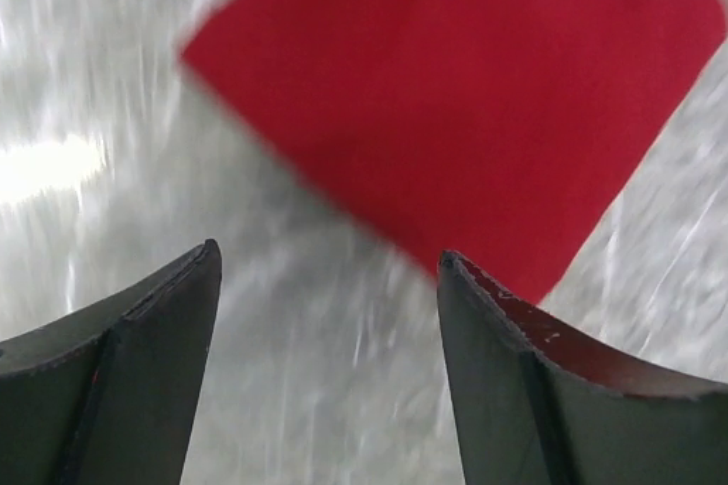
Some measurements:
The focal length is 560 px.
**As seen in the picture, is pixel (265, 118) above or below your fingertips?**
Above.

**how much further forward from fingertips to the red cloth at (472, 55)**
156 mm.

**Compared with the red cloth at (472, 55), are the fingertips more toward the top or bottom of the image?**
Bottom.

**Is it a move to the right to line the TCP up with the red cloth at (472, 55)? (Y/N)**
Y.

